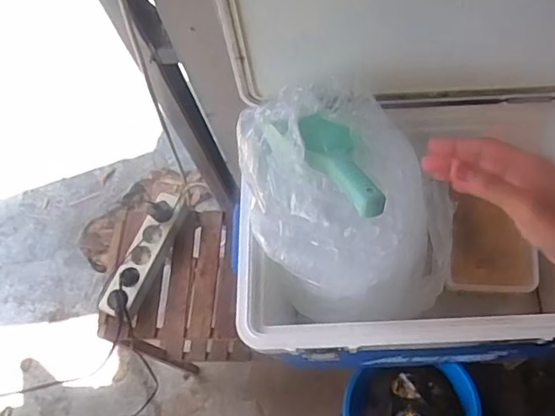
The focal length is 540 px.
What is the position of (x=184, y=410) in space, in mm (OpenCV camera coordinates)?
(-224, 507, 1391)

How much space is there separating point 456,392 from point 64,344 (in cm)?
103.2

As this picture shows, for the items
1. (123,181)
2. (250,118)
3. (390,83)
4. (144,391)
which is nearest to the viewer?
(250,118)

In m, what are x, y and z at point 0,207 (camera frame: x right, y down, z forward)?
(-0.822, -0.002, 1.738)

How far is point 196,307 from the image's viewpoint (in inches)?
38.65

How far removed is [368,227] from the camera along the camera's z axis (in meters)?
0.596

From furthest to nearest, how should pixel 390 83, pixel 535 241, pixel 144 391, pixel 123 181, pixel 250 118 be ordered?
pixel 123 181, pixel 144 391, pixel 390 83, pixel 250 118, pixel 535 241

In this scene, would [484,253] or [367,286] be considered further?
[484,253]

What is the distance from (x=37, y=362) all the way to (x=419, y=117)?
4.160 feet

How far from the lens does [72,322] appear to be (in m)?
1.541

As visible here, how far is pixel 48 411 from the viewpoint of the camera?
4.714 feet

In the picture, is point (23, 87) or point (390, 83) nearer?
point (390, 83)

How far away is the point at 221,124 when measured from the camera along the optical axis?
36.69 inches

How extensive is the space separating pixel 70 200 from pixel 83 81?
0.360 metres

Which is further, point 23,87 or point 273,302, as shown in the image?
point 23,87

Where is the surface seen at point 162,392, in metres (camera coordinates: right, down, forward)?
(-0.282, 0.466, 1.413)

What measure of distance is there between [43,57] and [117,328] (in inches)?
40.23

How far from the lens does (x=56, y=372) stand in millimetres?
1504

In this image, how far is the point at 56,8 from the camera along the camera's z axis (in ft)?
5.358

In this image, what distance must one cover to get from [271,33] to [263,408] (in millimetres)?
997

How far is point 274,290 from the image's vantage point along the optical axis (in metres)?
0.738

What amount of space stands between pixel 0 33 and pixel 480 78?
162.7 centimetres

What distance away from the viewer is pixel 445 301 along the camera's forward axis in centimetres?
77.3
